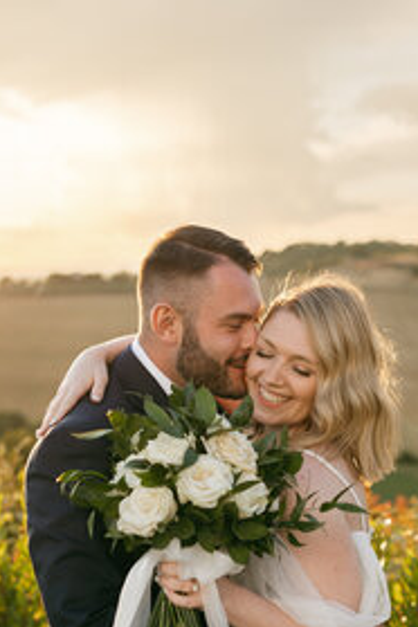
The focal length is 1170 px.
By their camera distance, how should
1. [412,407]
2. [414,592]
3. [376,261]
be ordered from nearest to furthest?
1. [414,592]
2. [412,407]
3. [376,261]

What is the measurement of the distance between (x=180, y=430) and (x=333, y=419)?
2.22 feet

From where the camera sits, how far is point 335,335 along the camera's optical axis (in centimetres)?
330

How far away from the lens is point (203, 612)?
2912 mm

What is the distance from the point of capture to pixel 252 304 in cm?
349

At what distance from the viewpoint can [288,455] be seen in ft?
9.15

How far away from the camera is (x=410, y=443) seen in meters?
17.7

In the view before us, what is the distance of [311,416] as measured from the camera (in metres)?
3.35

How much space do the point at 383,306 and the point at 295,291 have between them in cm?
2663

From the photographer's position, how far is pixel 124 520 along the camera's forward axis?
2.61 meters

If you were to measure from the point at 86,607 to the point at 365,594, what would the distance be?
28.5 inches

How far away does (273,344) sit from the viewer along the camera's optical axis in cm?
336

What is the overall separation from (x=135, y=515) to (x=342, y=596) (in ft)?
2.31

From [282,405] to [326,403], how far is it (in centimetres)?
14

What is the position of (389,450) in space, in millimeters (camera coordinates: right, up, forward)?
(528, -400, 3384)

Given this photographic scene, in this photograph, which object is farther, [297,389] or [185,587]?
[297,389]

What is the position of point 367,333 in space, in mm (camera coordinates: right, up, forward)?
(454, -59, 3341)

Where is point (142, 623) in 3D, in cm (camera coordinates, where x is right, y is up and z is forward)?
(-16, -76, 285)

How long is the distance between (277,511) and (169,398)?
1.43ft

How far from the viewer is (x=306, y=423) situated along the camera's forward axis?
11.1ft

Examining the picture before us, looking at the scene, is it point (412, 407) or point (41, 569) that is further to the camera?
point (412, 407)

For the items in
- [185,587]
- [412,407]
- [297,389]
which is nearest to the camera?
[185,587]
